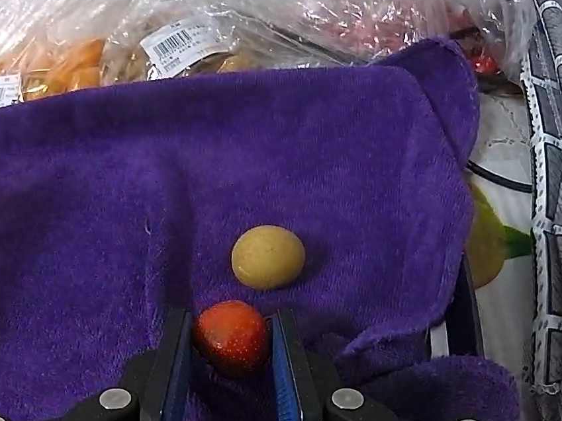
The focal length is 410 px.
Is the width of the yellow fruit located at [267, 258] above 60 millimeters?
No.
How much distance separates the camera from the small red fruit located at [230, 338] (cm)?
I'd estimate 11.1 centimeters.
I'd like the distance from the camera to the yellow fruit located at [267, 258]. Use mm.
Its depth is about 137 millimeters.
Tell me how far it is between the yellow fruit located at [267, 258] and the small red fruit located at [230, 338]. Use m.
Somewhere around 0.035 meters.
